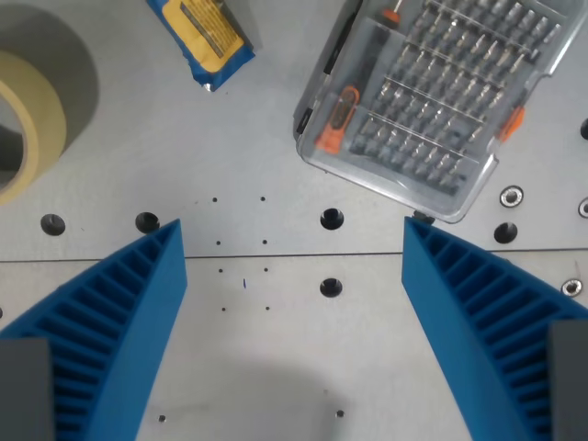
Compute the depth of point x=194, y=332 in camera coordinates.
About 0.463 m.
how about point x=309, y=352, is it farther than 0.78 m from the camera
Return a boolean.
false
Given point x=519, y=153 and point x=159, y=380, return the one closer to the camera.
That would be point x=519, y=153.
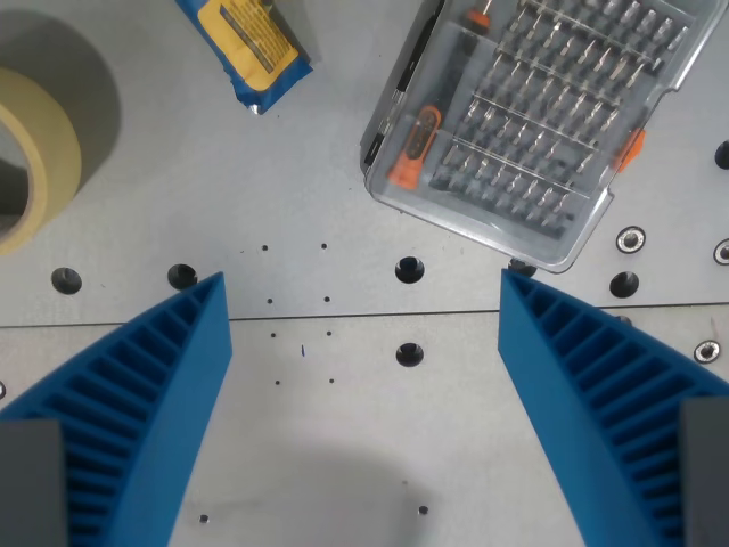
Compute the depth of the blue bag located at x=246, y=47 in camera coordinates.
About 0.343 m.
how about point x=299, y=244, is it farther than 0.3 m from the camera
Return a boolean.
true
Given point x=146, y=409 and point x=105, y=318, return the one closer to the camera.
That would be point x=146, y=409.
